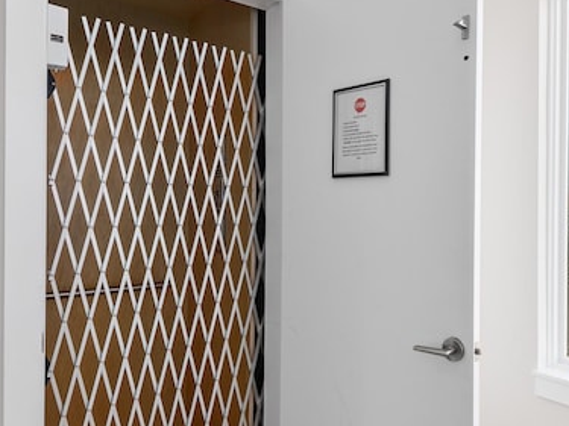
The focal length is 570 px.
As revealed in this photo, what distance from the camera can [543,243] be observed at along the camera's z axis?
2.31 m

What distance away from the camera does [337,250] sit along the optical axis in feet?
6.10

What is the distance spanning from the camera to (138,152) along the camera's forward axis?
78.4 inches

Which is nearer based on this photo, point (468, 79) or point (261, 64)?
point (468, 79)

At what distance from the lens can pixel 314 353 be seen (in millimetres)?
1955

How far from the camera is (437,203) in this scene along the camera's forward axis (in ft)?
5.08

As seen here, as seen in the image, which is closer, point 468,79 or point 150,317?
point 468,79

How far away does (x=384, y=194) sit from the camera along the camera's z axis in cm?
170

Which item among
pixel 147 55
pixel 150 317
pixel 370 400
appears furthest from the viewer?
pixel 150 317

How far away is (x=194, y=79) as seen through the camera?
2.10 m

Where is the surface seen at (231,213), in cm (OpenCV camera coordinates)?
(-20, 0, 219)

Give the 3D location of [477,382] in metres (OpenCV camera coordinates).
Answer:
(0.51, 0.45, 1.47)

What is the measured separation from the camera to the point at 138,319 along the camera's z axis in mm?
1991

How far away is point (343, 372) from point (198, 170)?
901 mm

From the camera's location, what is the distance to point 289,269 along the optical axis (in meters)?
2.06

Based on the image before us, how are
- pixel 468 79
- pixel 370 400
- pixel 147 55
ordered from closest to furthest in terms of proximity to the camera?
pixel 468 79, pixel 370 400, pixel 147 55

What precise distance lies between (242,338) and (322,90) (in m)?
1.00

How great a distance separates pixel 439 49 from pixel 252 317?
1256 mm

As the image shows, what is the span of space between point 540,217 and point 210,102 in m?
1.43

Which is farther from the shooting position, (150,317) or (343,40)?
(150,317)

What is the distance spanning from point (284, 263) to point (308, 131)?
0.49 metres

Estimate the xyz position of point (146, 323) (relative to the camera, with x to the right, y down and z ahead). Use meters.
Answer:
(-0.58, 0.47, 2.51)

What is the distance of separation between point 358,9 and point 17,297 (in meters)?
1.28
